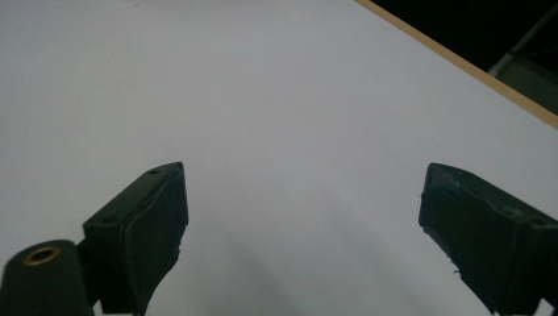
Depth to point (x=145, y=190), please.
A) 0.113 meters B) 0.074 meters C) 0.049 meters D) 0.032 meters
B) 0.074 meters
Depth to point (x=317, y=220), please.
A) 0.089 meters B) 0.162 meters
B) 0.162 meters
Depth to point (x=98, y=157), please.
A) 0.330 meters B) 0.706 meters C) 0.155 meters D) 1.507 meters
C) 0.155 meters
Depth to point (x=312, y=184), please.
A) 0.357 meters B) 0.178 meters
B) 0.178 meters
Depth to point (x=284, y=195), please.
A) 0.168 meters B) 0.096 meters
A) 0.168 meters
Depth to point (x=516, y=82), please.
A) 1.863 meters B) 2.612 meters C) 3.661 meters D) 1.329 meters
D) 1.329 meters
